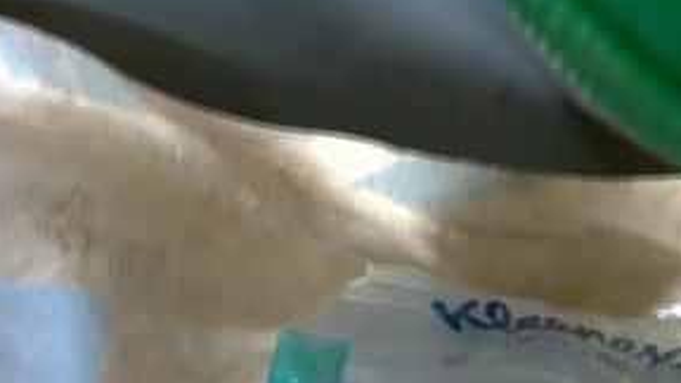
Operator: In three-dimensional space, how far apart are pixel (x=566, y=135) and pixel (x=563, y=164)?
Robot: 4 mm
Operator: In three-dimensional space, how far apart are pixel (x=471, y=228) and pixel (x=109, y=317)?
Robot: 46 mm
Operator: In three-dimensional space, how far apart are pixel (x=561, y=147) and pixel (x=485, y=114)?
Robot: 12 mm
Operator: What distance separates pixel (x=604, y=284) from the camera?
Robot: 96 mm
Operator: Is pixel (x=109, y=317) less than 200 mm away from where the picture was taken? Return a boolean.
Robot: true
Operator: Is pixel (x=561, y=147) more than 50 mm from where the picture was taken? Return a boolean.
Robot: true
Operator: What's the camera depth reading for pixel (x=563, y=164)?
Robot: 111 mm
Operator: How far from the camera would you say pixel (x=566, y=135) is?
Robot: 111 mm
